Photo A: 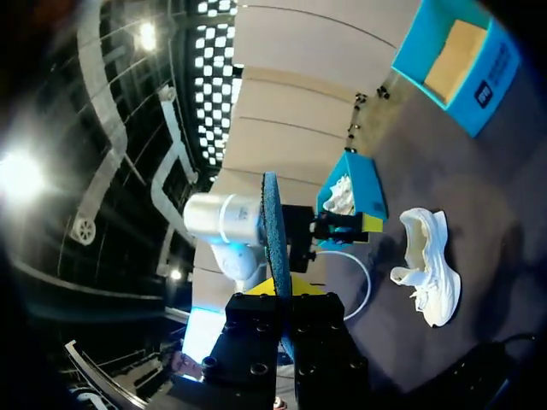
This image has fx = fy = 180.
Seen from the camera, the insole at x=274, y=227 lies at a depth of 0.09 metres.
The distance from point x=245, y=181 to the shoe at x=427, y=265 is 2.29 metres.
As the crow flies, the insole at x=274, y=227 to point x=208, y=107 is 5.53 metres.
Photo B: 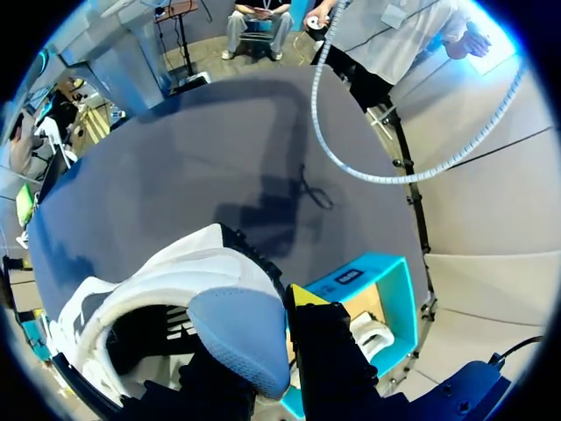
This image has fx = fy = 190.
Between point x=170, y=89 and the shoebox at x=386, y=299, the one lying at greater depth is point x=170, y=89.
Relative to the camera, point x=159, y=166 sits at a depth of 0.39 metres.
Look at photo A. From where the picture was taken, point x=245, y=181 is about 2.35 metres away.
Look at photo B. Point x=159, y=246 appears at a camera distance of 0.37 metres.
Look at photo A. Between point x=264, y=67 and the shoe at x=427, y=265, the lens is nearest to the shoe at x=427, y=265.
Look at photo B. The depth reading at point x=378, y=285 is 0.44 metres.
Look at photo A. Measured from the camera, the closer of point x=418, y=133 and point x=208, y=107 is point x=418, y=133.
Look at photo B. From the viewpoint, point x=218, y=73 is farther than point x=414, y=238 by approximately 0.77 metres.
